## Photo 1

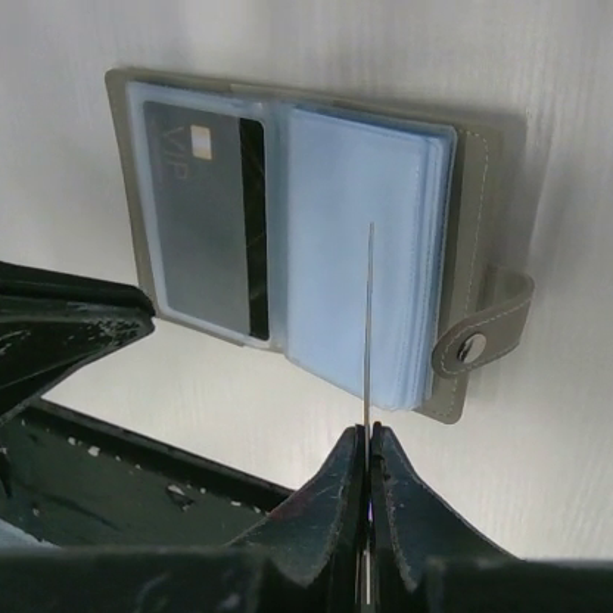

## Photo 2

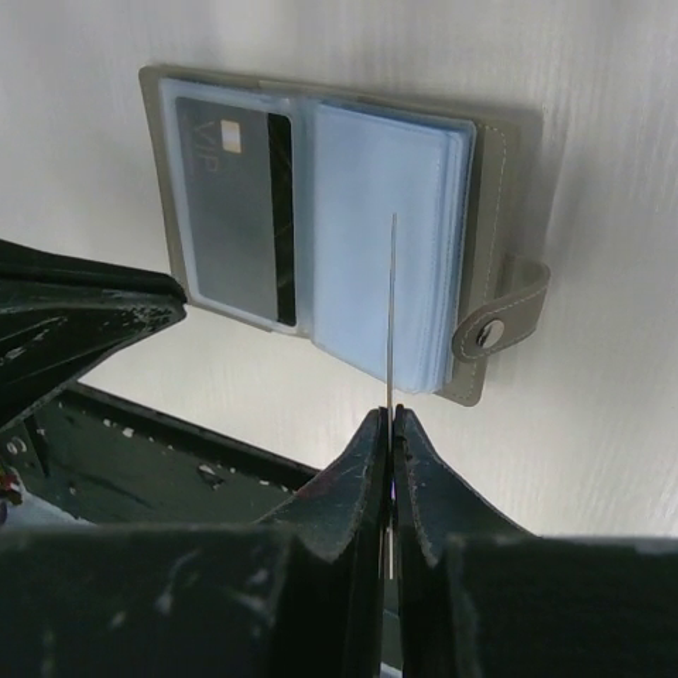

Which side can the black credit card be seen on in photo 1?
left
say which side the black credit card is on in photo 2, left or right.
left
